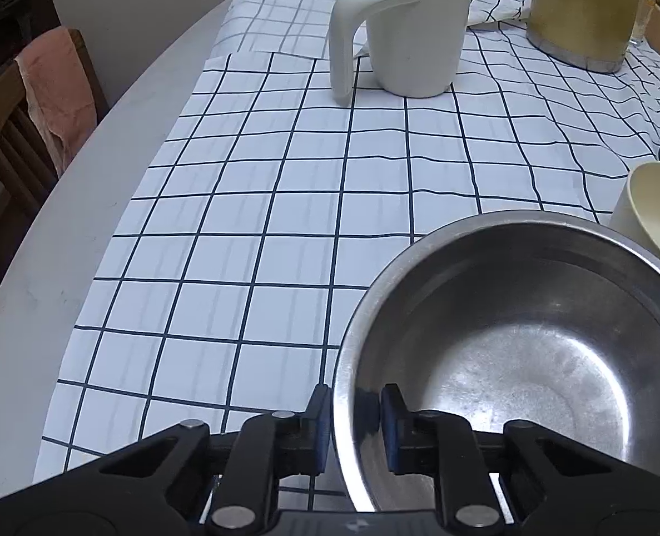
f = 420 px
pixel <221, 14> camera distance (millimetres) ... 577
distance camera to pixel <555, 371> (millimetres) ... 182
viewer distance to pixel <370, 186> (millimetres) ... 287
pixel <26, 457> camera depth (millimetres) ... 184
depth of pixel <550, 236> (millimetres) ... 180
